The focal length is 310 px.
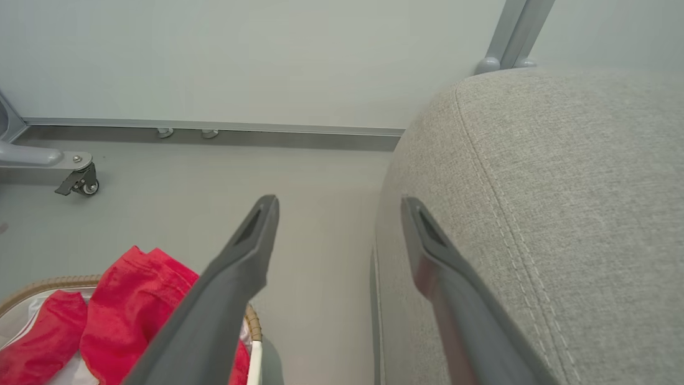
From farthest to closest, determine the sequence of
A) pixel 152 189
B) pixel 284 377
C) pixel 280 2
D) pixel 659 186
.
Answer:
1. pixel 152 189
2. pixel 280 2
3. pixel 284 377
4. pixel 659 186

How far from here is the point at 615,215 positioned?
6.32 inches

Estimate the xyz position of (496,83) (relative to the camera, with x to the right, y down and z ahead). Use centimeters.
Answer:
(13.4, -9.5, 26.6)

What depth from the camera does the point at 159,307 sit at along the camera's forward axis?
305mm

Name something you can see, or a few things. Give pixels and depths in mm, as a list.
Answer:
- pale partition wall (241, 37): 503 mm

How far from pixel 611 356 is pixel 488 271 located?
0.196ft

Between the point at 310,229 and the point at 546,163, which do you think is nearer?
the point at 546,163

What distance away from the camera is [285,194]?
2.006 feet

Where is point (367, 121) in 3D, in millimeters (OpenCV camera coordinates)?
(53, -149, 635)

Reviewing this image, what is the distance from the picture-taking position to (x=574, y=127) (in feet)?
0.677

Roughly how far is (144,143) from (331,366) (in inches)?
24.99

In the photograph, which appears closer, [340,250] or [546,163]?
[546,163]

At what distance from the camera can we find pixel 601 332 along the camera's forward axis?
0.132 meters

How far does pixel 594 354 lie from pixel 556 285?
31 millimetres

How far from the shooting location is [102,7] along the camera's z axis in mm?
456

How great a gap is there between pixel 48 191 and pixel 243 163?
1.316ft

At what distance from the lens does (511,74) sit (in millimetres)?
275

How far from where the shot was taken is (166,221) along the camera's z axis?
0.555 m
